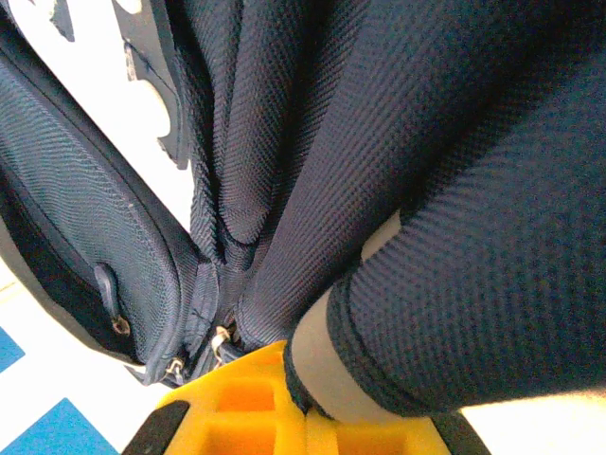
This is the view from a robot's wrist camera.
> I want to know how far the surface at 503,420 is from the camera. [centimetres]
19.7
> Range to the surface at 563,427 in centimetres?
17.4
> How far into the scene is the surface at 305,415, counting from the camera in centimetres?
6.1
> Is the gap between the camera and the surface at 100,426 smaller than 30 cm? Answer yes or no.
no
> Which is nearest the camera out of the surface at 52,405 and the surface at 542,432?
surface at 542,432
